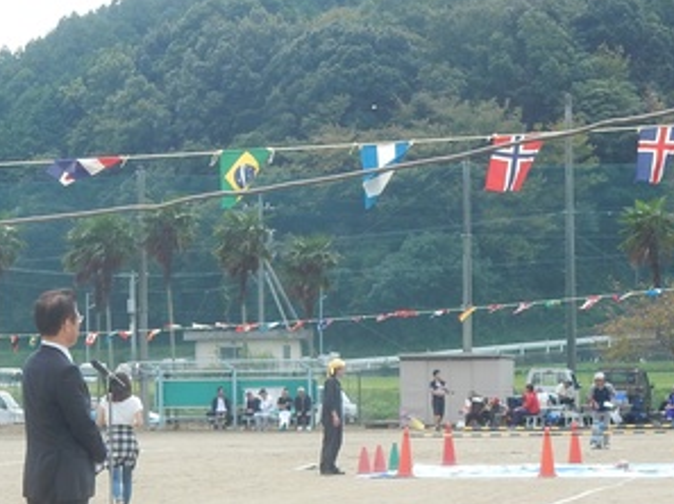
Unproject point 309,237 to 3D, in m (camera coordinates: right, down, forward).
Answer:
(-1.05, -0.57, 78.62)

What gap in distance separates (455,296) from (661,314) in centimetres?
958

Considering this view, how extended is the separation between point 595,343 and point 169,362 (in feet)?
63.1

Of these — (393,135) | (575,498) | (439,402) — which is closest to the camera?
(575,498)

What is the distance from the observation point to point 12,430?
62.2 metres

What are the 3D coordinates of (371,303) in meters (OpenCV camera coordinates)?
(1.26, 1.89, 75.36)

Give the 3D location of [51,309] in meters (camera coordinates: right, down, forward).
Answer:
(-1.39, 0.28, 9.82)

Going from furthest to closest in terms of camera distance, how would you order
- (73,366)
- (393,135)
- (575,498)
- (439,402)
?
(393,135)
(439,402)
(575,498)
(73,366)

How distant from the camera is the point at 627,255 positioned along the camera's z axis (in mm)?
73158

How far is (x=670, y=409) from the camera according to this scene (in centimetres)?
5669

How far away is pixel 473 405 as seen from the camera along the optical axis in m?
57.6

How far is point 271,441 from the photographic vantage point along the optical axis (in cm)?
5130

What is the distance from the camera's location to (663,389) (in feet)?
230

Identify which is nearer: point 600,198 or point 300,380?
point 300,380

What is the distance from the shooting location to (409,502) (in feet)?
88.2

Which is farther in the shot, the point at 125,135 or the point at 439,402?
the point at 125,135

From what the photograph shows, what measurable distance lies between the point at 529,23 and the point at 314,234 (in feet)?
40.3

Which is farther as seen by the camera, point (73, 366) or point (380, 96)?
point (380, 96)

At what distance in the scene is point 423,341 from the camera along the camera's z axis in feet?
247

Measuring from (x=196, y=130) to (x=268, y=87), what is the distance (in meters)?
2.85

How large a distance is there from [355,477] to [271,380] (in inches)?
1155

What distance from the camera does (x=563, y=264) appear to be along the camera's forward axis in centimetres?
7249

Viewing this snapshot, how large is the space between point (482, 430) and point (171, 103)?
1986cm
